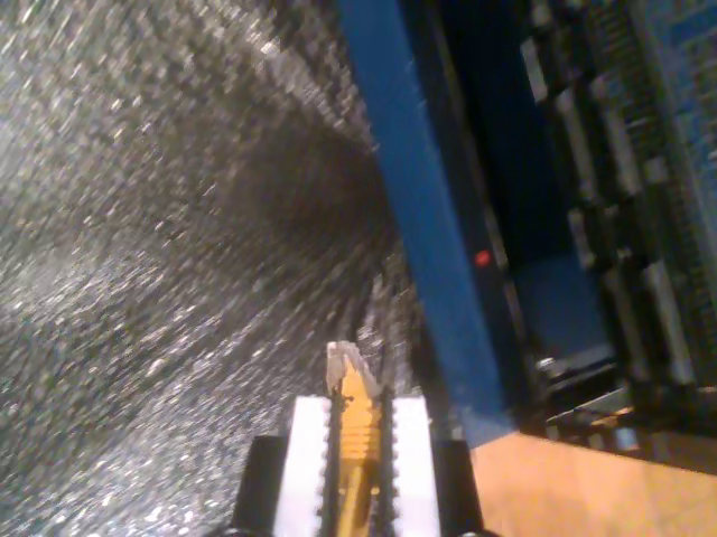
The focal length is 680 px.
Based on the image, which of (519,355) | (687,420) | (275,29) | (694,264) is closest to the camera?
(694,264)

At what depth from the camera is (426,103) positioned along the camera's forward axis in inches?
21.27

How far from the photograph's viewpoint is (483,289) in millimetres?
540

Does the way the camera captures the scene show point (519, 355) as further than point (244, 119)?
Yes

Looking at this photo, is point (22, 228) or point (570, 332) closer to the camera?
point (22, 228)

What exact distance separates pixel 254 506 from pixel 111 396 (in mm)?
227

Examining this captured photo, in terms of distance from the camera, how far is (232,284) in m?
0.42

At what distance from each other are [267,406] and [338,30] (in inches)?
10.24

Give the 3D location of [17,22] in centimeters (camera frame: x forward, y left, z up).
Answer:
(38.1, 19.4, 13.5)

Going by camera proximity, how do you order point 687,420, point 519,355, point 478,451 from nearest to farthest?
point 687,420, point 519,355, point 478,451

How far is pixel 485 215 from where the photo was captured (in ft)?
1.71

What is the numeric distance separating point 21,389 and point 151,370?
67 millimetres

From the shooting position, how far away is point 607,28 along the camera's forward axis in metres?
0.37

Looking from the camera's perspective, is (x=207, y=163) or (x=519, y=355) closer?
(x=207, y=163)

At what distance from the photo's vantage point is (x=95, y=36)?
0.40 metres

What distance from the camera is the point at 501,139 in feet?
1.69

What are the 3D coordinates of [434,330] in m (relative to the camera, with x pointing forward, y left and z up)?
(0.526, -0.052, -0.050)

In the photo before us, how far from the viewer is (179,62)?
42.1 cm

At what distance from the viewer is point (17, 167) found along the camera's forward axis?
0.38 metres

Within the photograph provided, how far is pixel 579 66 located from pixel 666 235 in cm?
10.6

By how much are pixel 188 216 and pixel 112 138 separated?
0.06 metres

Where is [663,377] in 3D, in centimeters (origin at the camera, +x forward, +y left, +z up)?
(41.1, -17.7, -6.7)

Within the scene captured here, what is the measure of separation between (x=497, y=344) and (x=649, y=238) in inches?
7.35
